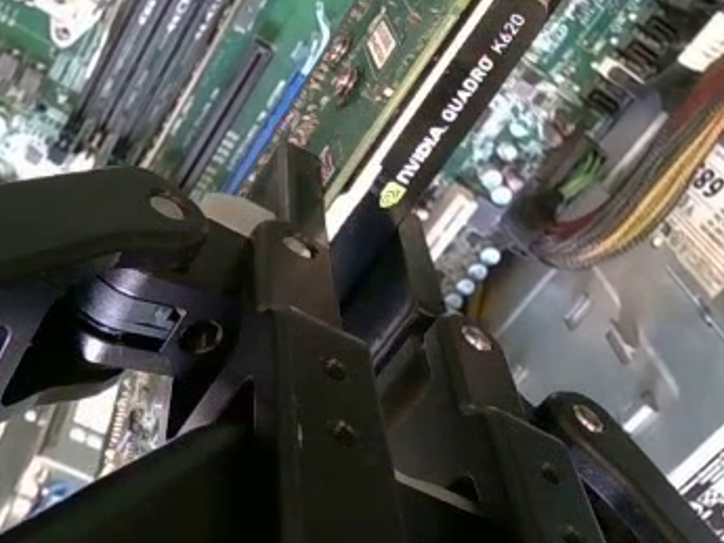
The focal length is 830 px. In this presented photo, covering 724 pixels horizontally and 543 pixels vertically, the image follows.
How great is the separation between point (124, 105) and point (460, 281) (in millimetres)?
159

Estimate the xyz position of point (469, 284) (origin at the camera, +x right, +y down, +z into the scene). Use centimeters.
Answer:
(4.6, 0.5, 36.4)

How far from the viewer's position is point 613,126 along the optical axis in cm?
33.5

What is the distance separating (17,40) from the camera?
0.997ft

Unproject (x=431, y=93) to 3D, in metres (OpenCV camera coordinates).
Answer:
(0.011, -0.028, 0.130)

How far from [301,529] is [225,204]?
7.0 cm

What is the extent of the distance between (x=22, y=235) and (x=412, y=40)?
0.073 meters

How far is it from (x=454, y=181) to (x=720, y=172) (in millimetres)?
103

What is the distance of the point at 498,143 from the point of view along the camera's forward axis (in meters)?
0.343

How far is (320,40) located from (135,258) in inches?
9.16

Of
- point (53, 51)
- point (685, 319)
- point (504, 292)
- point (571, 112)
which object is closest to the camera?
point (685, 319)

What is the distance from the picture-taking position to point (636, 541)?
107mm

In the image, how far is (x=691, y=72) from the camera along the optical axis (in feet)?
0.940

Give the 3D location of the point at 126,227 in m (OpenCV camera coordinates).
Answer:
(-0.028, -0.005, 0.098)

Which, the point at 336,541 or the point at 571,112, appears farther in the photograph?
the point at 571,112

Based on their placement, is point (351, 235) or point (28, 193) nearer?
point (28, 193)

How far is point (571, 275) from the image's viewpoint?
1.079 feet

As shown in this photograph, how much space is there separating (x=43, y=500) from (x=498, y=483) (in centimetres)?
21.9

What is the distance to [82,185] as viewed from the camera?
100 millimetres

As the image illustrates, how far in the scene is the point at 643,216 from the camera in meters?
0.273

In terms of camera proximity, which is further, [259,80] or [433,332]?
[259,80]

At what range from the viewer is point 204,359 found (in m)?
0.112

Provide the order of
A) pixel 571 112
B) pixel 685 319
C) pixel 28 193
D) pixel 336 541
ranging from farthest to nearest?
pixel 571 112
pixel 685 319
pixel 28 193
pixel 336 541
